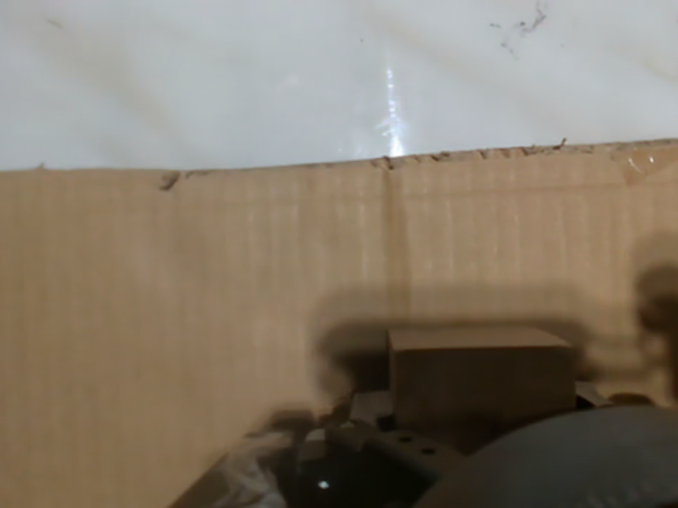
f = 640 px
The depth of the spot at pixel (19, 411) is 22.8 cm.
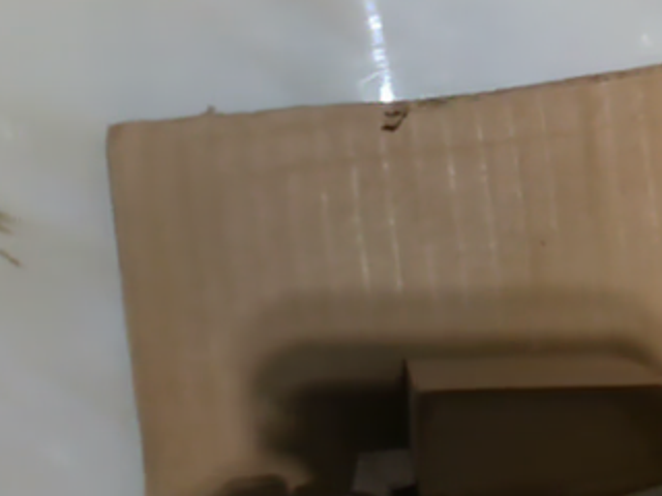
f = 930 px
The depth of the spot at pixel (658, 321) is 22.7 cm.
